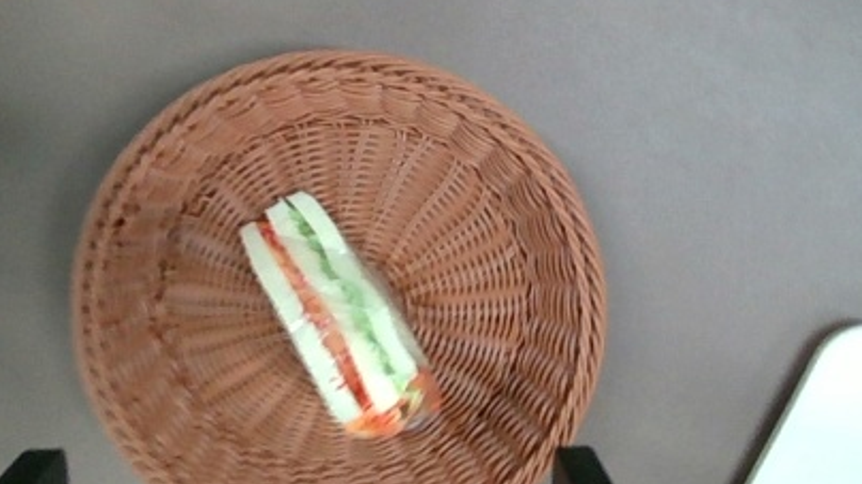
If the basket at (182, 201) were laid flat and centered on top of the sandwich at (338, 316), would it overhang the edges?
=> yes
Would the basket at (182, 201) fit inside a box that only just holds the sandwich at (338, 316)?
=> no
